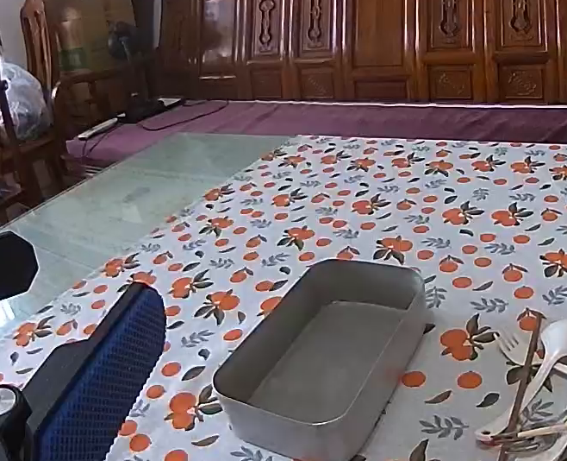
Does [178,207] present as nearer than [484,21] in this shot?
Yes

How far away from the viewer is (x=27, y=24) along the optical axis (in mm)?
2085

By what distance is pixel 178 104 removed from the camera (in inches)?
82.90

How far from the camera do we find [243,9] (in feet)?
6.286

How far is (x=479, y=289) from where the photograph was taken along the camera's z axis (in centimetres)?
53.6

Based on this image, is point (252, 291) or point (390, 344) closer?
point (390, 344)

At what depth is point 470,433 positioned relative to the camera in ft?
1.245

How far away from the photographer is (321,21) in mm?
1724

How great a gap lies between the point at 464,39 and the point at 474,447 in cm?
136.6

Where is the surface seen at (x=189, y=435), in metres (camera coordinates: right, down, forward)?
(-0.088, 0.181, 0.442)

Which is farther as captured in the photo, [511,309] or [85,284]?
[85,284]

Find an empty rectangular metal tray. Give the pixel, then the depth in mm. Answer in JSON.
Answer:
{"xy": [290, 432], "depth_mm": 379}

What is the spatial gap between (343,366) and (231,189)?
497 mm

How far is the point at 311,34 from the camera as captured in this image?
1.759 metres

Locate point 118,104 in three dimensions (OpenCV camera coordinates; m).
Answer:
(-0.700, -0.493, 2.098)

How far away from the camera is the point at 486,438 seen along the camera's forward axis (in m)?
0.363

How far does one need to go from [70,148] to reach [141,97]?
479 mm

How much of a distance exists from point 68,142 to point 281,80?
0.842 m
